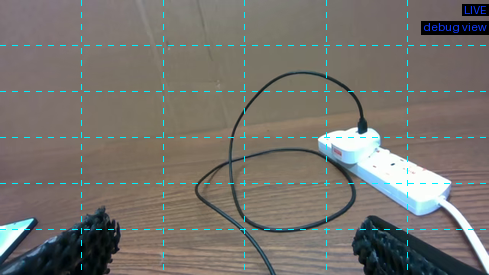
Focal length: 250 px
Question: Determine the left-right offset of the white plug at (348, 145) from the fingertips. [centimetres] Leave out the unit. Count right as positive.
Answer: 15.7

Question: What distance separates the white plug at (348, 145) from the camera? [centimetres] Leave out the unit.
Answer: 37.2

